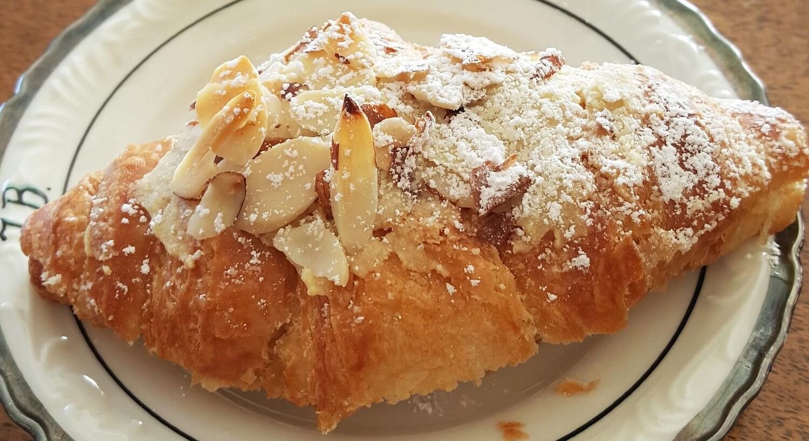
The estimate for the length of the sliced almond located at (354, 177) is 0.025 m.
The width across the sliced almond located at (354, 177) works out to 0.007 m.
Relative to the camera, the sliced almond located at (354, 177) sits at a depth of 0.137 m.
